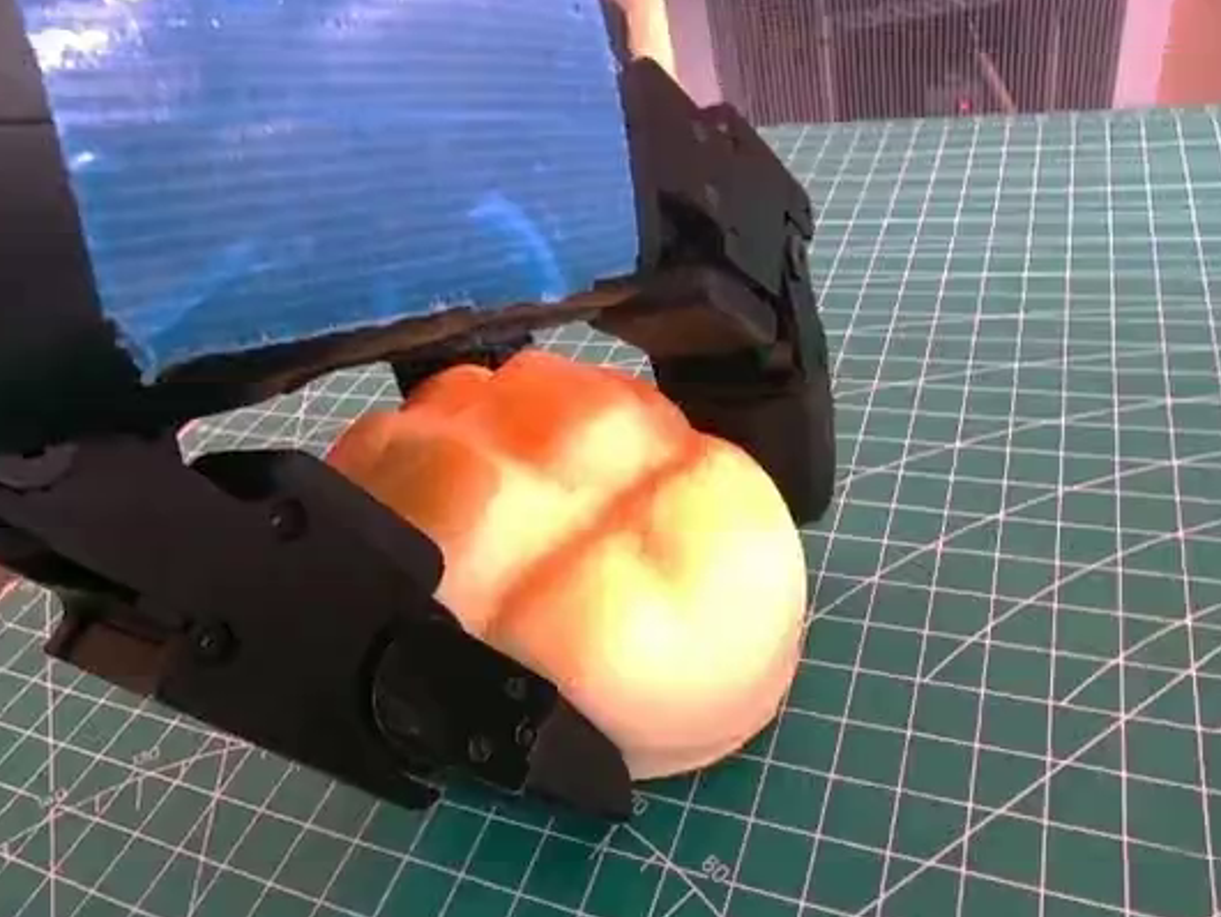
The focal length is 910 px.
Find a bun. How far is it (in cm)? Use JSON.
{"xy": [584, 556], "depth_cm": 12.4}
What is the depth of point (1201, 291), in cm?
20.7
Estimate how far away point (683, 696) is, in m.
0.122
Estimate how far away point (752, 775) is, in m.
0.136
